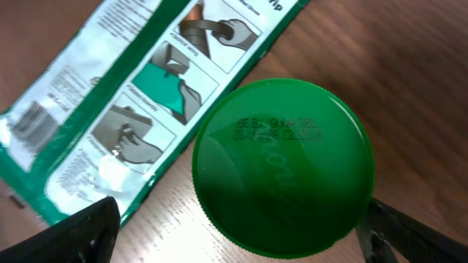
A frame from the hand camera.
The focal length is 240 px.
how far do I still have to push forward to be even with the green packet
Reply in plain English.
8.7 centimeters along the approach axis.
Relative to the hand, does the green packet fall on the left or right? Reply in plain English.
Left.
